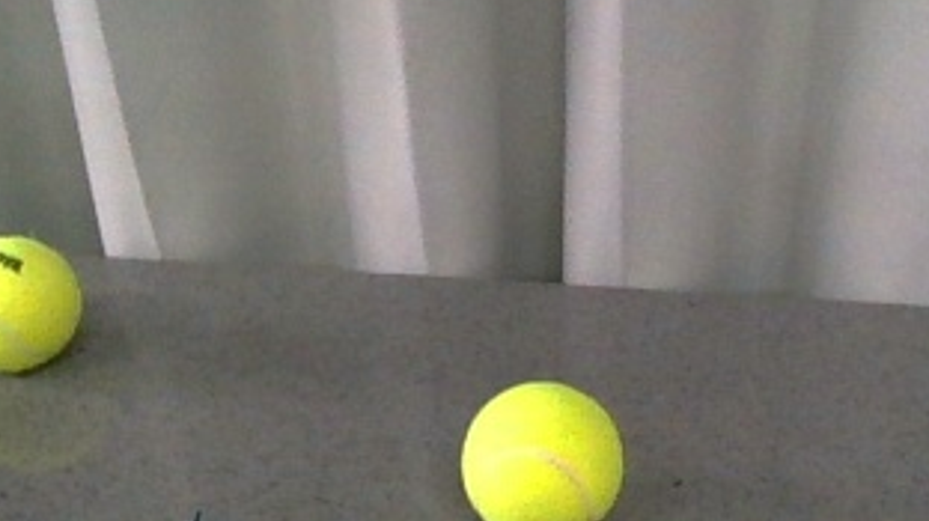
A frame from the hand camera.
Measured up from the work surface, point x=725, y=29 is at 0.16 m.
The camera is 0.34 m above the work surface.
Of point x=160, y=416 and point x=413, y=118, point x=413, y=118 is higher.
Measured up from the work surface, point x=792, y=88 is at 0.12 m.
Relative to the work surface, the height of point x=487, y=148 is 0.08 m.
